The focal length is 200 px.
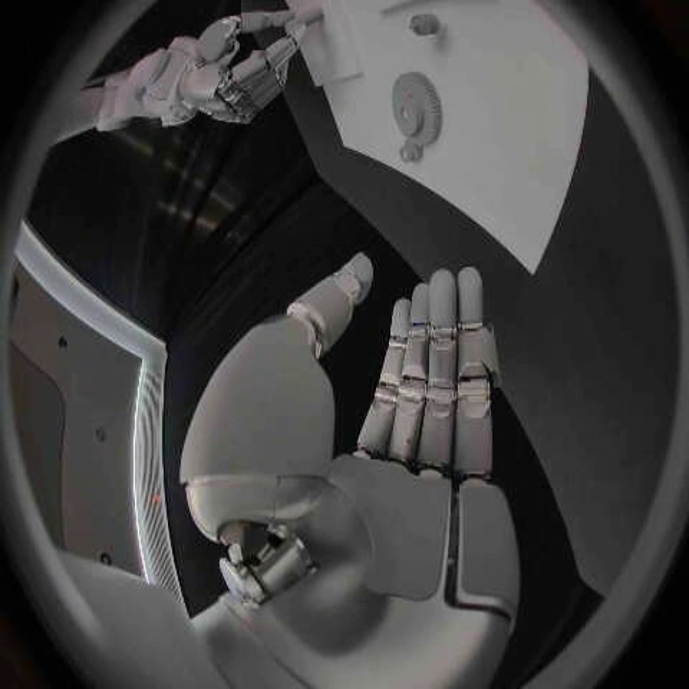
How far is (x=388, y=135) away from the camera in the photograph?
0.640ft

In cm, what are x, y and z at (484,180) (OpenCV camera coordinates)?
(11.3, -11.0, 11.4)

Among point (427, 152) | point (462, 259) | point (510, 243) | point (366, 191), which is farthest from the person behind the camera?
point (366, 191)

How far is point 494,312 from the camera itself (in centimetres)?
21.0

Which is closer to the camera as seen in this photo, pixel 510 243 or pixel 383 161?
pixel 510 243

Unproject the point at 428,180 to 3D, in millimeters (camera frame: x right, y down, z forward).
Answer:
(94, -156, 185)

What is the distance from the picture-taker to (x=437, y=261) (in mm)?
291

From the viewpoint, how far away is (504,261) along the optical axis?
0.152 m

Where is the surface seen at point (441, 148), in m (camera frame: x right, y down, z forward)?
(0.088, -0.150, 0.135)

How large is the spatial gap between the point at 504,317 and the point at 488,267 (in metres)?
0.057

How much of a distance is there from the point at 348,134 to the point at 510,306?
35.7 centimetres

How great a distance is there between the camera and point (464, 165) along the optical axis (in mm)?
125

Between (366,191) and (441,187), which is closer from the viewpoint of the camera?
(441,187)

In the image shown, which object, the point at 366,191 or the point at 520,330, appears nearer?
the point at 520,330

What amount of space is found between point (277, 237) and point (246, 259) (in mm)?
239

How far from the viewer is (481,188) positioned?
0.123 m

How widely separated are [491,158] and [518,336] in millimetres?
167

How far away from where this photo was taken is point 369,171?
1.040 feet

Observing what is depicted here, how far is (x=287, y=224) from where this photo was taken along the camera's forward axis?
1.083 meters

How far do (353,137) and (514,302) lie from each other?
0.337 m

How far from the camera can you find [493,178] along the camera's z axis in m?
0.106

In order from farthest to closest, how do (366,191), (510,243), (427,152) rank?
(366,191)
(427,152)
(510,243)

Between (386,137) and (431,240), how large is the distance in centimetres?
14.0
